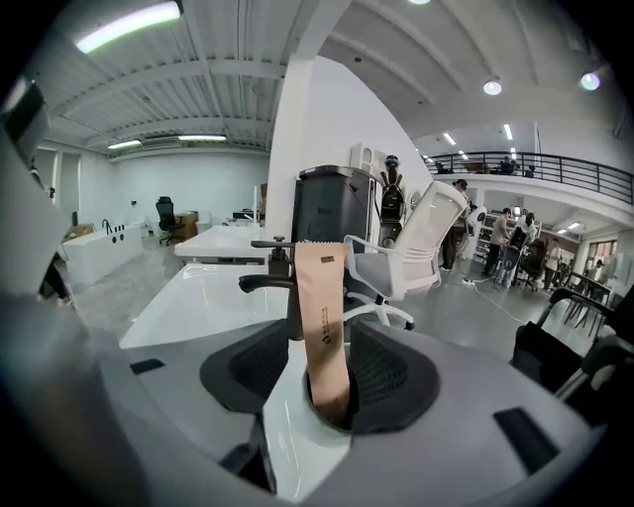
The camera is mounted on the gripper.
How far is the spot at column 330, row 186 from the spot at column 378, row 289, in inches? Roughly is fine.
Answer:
approximately 29 inches
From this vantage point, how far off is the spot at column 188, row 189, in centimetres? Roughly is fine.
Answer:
approximately 335 centimetres
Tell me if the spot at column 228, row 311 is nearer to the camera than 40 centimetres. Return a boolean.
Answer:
true
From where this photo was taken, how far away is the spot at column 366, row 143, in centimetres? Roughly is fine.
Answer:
approximately 226 centimetres
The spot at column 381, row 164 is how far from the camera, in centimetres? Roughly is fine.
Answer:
approximately 230 centimetres
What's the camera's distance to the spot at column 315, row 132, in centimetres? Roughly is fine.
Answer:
approximately 190 centimetres
